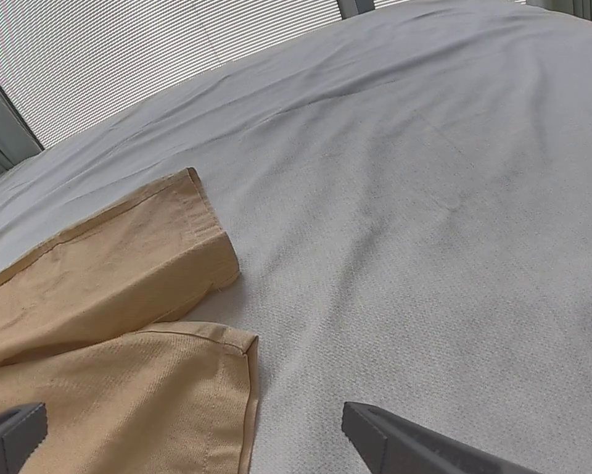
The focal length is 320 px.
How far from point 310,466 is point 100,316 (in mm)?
161

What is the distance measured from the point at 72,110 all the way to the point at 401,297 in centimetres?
137.5

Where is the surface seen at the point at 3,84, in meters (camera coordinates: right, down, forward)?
(-1.143, -0.667, 0.870)

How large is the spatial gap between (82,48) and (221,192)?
1107 millimetres

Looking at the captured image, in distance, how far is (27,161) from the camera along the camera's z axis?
95.1 cm

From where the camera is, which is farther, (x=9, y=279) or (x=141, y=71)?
(x=141, y=71)

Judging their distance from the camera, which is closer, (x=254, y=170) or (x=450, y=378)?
(x=450, y=378)

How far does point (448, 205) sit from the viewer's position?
0.25 meters

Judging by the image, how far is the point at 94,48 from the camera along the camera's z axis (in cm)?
92.5

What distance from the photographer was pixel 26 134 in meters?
0.95

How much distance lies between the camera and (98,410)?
0.16 metres

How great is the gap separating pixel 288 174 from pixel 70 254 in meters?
0.27

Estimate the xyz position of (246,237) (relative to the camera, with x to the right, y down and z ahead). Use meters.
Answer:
(-0.042, 0.001, 0.275)

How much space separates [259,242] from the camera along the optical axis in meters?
0.27

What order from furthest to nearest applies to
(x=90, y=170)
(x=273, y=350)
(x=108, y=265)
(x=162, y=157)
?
(x=90, y=170) → (x=162, y=157) → (x=108, y=265) → (x=273, y=350)

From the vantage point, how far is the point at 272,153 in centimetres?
37.9

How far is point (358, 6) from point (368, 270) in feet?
3.58

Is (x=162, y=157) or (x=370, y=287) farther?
(x=162, y=157)

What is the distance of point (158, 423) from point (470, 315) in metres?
0.19

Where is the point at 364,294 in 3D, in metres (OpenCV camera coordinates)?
(0.044, 0.036, 0.207)

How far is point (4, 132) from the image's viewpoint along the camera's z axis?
879 mm

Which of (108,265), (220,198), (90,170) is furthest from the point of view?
(90,170)

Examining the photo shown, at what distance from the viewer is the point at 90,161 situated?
1.966 feet
